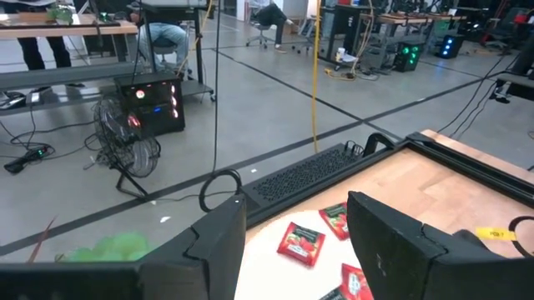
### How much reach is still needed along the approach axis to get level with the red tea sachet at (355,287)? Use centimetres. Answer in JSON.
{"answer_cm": 20.1}

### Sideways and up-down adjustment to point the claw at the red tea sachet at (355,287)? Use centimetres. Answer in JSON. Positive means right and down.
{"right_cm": 11.2, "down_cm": 25.8}

